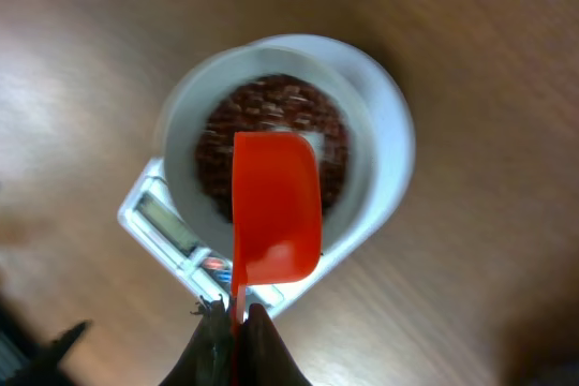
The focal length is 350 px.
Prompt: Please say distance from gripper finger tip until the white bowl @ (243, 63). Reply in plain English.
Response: Approximately 14.0 centimeters.

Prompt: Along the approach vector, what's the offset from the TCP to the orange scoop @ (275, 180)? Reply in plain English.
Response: Around 2.4 centimeters to go.

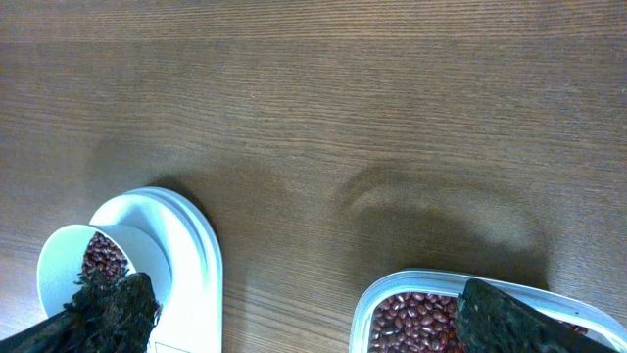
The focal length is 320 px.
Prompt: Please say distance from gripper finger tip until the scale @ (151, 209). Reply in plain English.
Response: Approximately 25.0 centimeters.

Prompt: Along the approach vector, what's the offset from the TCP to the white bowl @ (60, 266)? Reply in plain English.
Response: Around 15.8 centimeters to go.

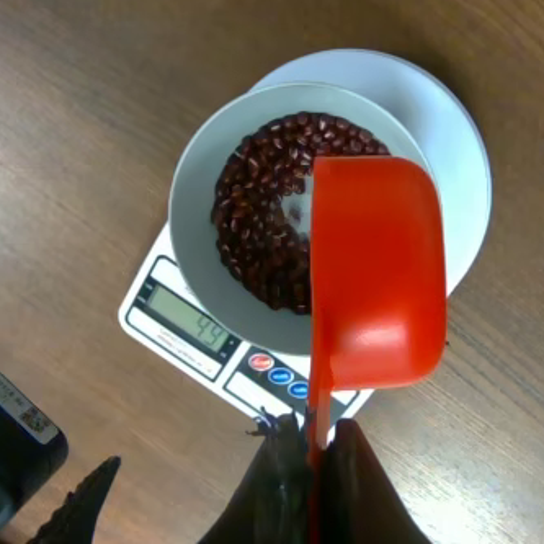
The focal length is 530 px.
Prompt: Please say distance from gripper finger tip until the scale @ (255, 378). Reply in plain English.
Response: Approximately 23.4 centimeters.

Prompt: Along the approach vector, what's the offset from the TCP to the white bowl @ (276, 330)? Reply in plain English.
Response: Around 14.3 centimeters to go.

